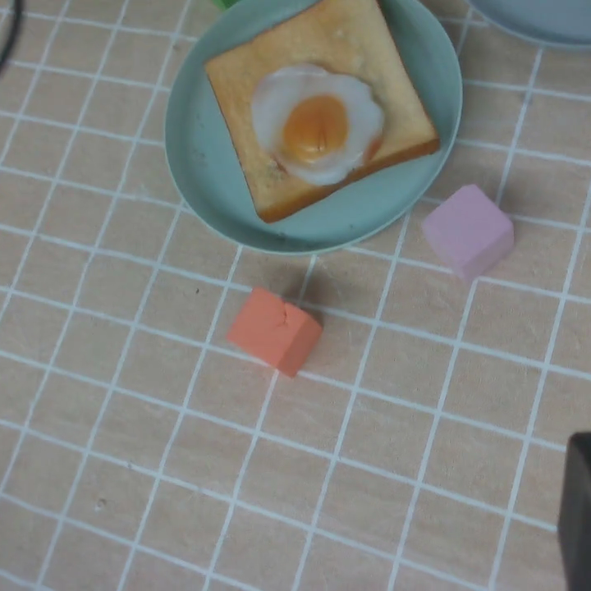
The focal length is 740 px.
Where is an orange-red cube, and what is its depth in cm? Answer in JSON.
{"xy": [274, 331], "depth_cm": 40.8}
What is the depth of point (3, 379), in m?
0.484
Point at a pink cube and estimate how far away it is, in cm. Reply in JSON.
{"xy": [468, 231], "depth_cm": 39.5}
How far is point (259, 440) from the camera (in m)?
0.430
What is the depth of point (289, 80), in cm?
45.1
